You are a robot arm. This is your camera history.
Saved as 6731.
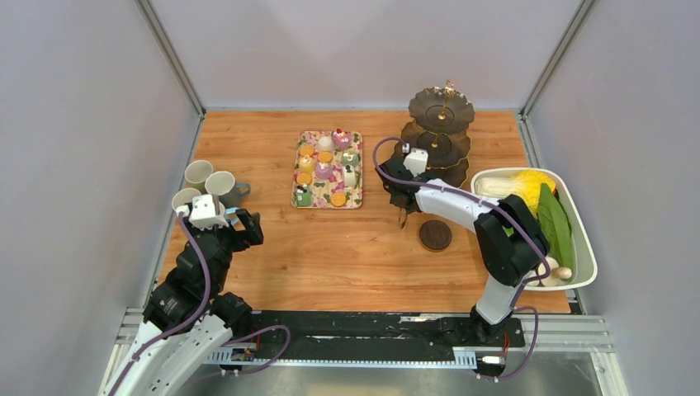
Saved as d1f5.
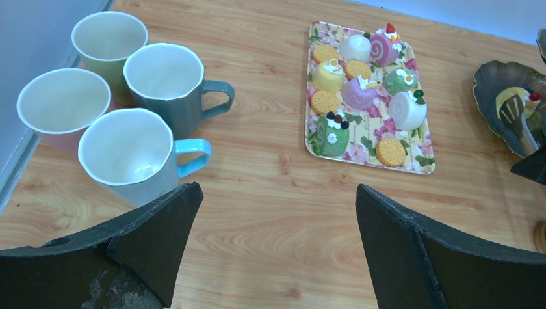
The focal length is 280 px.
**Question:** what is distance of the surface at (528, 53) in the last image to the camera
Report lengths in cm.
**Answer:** 65.2 centimetres

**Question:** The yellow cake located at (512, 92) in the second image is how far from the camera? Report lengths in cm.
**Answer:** 49.6 centimetres

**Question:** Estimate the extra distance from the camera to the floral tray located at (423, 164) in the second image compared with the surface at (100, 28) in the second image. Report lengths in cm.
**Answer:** 9.9 centimetres

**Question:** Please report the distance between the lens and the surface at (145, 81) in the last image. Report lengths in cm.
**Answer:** 33.4 centimetres

